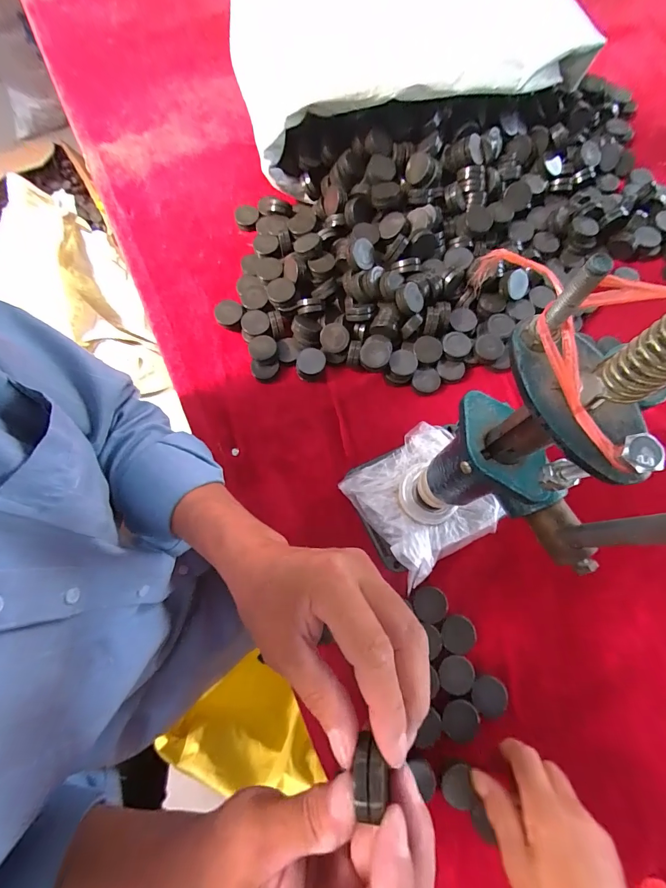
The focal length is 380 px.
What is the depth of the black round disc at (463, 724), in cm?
34.3
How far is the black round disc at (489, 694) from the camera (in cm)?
35.1
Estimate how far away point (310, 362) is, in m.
0.43
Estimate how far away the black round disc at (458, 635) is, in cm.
36.8
